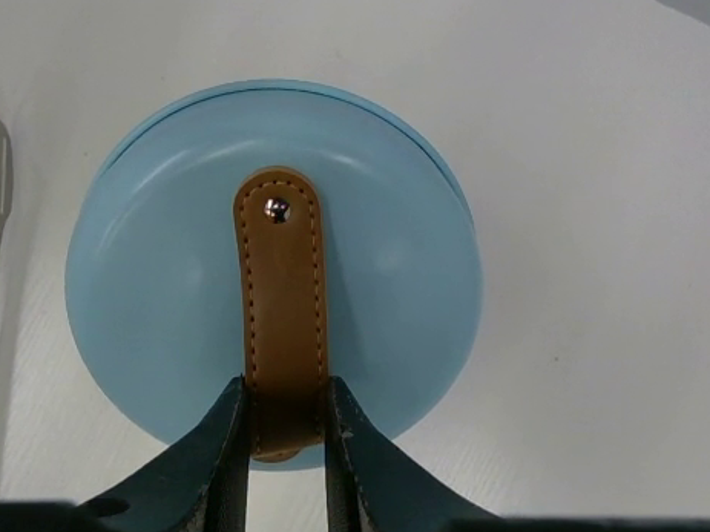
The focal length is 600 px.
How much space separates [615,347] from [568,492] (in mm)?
87

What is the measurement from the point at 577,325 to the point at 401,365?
22.7 cm

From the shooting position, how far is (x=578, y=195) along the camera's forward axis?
36.0 centimetres

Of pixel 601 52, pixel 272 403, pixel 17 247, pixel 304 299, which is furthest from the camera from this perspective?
pixel 601 52

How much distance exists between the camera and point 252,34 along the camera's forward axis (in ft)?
1.158

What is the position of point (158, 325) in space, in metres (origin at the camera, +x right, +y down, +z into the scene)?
(-0.050, 0.015, 0.148)

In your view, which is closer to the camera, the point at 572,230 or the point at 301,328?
the point at 301,328

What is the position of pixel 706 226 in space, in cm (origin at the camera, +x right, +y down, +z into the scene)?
(20.2, -2.2, 36.5)

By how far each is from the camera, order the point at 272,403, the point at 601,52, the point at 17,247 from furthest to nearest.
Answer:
the point at 601,52 > the point at 17,247 > the point at 272,403

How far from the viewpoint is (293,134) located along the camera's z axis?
13.9cm

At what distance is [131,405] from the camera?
155 mm

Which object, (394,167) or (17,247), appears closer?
(394,167)

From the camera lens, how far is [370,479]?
84 mm

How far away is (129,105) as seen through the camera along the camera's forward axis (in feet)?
1.124

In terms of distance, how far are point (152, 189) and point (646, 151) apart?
0.317 meters

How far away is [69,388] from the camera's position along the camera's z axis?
0.324m

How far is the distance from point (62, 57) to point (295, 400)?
0.309m

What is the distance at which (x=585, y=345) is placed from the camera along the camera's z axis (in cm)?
35.2

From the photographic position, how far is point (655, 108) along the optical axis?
0.370 metres

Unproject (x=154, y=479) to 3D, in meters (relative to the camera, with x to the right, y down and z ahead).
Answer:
(-0.028, 0.030, 0.080)

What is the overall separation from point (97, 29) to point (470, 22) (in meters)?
0.218

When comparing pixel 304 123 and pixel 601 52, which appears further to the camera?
pixel 601 52

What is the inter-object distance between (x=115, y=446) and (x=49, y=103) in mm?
202
